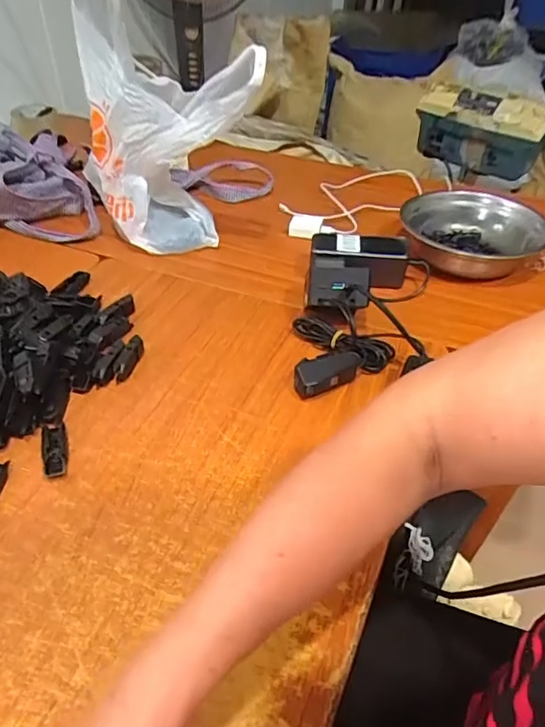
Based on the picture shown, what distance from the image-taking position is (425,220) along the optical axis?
0.815 metres

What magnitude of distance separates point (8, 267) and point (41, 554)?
0.445 m

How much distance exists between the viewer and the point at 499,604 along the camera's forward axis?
74.9 centimetres

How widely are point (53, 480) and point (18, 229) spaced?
1.634ft

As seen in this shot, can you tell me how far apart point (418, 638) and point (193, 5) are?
159.7 cm

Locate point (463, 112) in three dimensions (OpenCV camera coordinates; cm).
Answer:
(37.9, -49.5, 110.8)

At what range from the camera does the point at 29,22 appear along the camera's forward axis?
1.096m

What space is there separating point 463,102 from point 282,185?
392 millimetres

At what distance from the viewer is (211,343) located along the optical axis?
621 millimetres

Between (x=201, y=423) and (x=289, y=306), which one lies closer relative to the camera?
(x=201, y=423)

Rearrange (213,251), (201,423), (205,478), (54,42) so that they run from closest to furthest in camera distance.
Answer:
(205,478), (201,423), (213,251), (54,42)

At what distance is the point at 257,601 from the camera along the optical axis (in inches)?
10.13

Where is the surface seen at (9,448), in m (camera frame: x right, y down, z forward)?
(-0.257, 0.084, 0.485)

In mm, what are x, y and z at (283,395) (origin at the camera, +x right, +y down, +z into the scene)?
(11, 36, 557)

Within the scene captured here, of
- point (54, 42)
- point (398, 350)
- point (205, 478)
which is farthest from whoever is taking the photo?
point (54, 42)

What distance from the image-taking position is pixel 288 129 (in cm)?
123.2

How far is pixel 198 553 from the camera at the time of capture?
0.412 meters

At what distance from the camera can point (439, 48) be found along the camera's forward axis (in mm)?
1992

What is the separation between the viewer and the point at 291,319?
0.654 meters

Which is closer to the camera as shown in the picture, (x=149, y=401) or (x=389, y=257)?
(x=149, y=401)

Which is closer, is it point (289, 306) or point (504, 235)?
point (289, 306)

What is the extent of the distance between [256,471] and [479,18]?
6.590ft

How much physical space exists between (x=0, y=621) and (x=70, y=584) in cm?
5.5
